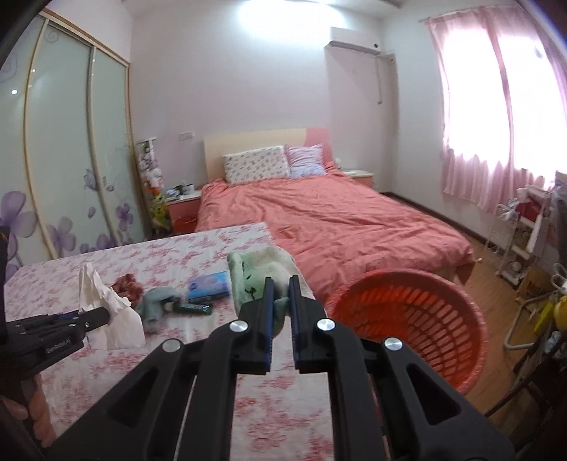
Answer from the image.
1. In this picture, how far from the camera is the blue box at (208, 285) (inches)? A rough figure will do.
~13 inches
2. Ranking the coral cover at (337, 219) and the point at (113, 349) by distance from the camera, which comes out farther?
The coral cover at (337, 219)
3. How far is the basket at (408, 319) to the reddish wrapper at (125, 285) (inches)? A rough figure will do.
~22 inches
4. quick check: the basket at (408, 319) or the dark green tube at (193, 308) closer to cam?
The dark green tube
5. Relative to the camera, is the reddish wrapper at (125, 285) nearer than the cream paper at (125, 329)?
No
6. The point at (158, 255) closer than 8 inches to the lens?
No
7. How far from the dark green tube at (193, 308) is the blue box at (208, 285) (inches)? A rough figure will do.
~2 inches
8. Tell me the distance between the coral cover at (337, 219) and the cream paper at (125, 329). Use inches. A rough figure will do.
~47 inches
